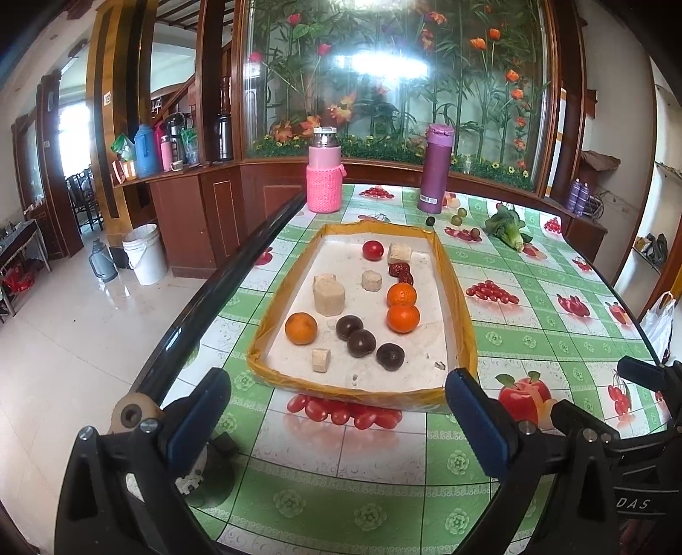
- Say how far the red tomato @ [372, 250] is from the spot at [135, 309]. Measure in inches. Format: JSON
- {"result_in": 67}
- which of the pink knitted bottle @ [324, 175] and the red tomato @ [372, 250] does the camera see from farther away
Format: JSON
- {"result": "pink knitted bottle"}
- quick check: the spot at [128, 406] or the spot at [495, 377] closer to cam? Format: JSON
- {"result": "spot at [128, 406]"}
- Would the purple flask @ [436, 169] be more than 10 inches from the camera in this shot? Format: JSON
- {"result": true}
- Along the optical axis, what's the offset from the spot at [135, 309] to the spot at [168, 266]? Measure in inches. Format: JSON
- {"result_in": 12}
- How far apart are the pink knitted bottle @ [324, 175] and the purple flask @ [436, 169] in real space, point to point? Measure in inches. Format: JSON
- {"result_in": 10}
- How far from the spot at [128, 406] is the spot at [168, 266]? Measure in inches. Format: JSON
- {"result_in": 77}
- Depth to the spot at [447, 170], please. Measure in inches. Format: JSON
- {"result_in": 21}
